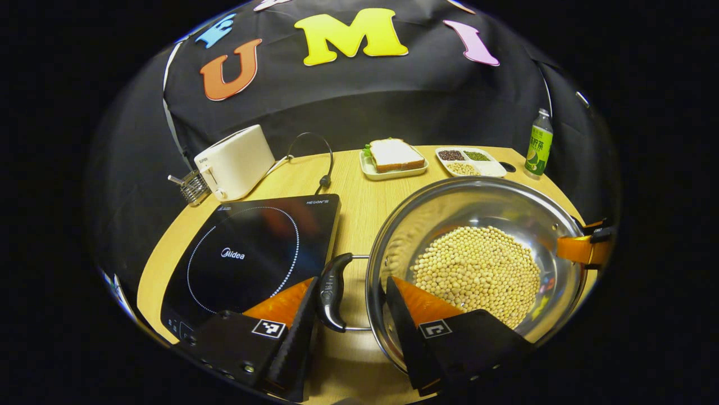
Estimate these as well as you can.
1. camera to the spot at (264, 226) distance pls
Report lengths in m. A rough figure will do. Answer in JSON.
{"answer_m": 0.23}
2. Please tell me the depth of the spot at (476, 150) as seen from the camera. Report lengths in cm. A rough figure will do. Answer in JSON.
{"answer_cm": 39}
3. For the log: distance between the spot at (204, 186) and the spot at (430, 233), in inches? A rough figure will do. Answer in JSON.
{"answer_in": 26}
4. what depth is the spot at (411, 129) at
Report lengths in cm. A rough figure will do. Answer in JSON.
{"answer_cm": 55}
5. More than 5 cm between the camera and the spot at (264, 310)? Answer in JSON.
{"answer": true}
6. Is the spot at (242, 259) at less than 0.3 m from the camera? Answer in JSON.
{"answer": true}
